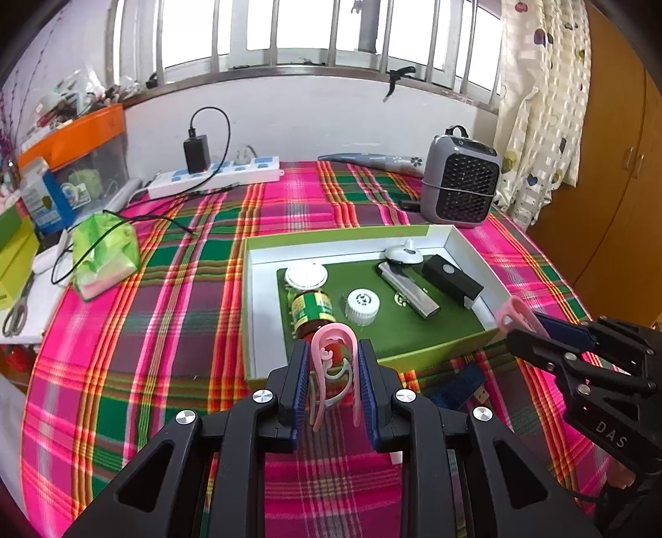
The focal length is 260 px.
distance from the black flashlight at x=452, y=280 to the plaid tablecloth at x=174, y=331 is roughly 264 mm
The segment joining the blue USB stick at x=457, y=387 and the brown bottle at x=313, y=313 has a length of 121 mm.
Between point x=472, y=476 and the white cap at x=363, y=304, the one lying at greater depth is the white cap at x=363, y=304.
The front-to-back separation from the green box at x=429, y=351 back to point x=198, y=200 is 201 mm.
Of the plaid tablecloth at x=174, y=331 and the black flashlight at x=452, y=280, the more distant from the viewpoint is the black flashlight.
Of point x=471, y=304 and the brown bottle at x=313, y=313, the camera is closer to the brown bottle at x=313, y=313.
